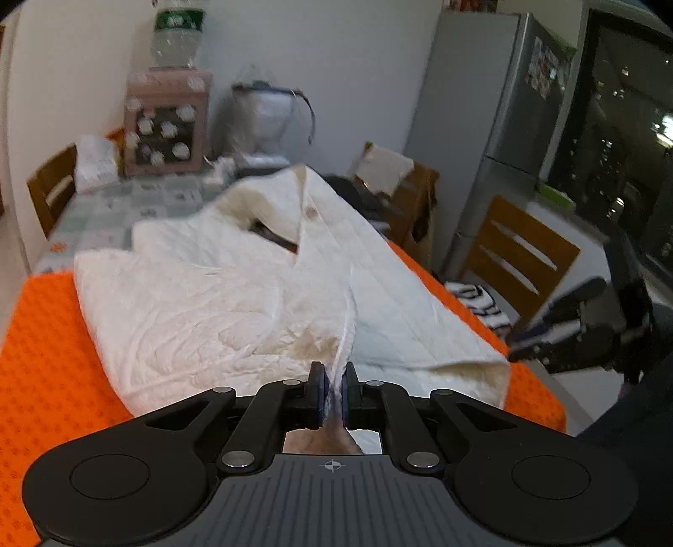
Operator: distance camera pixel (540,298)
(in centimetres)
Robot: About 95.3 cm
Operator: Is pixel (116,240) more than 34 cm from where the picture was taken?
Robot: Yes
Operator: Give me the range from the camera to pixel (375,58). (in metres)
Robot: About 1.143 m
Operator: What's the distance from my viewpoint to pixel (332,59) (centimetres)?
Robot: About 107.0 cm
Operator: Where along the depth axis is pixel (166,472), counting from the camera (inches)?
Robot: About 2.0 in
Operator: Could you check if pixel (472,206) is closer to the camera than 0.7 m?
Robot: No
